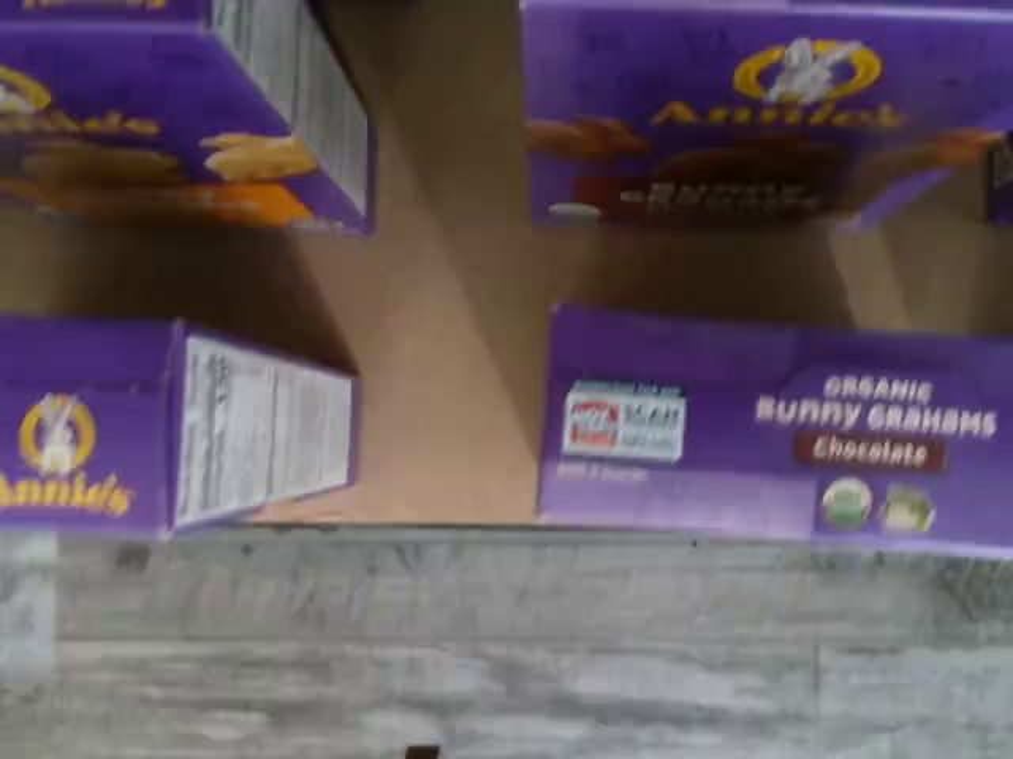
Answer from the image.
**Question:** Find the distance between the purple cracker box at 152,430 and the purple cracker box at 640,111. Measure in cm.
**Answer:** 15.2

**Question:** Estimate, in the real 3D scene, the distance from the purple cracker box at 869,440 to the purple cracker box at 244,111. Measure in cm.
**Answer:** 18.1

